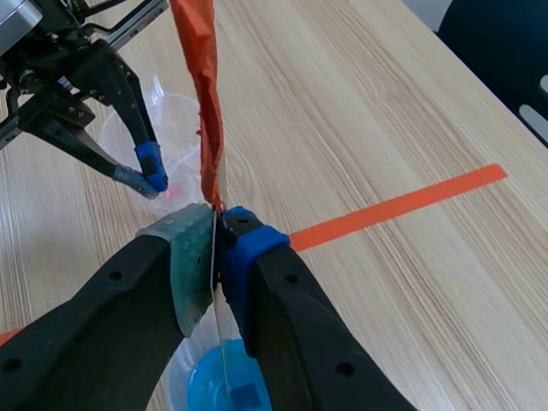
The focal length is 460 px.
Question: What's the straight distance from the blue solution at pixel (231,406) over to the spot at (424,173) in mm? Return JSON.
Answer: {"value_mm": 298}

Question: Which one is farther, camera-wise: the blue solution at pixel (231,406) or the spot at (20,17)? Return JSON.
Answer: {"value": "blue solution at pixel (231,406)"}

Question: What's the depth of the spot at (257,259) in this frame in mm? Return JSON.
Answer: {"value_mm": 97}

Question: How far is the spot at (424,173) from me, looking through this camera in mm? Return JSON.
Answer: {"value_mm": 476}

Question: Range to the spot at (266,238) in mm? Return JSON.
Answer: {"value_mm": 104}

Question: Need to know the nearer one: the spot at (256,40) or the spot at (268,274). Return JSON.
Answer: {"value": "spot at (268,274)"}

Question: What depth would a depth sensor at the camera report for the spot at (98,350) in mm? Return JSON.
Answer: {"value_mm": 73}

